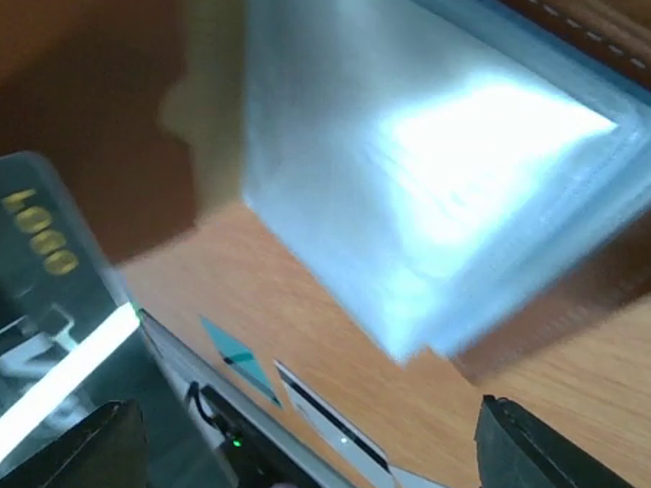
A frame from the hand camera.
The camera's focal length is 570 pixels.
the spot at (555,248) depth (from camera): 10.0 centimetres.
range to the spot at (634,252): 9.2 centimetres.
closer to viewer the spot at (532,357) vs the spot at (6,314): The spot at (6,314).
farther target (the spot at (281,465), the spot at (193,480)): The spot at (281,465).
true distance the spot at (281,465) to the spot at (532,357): 35.6 centimetres.
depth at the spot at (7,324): 9.4 centimetres.
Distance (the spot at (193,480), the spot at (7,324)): 5.3 centimetres.
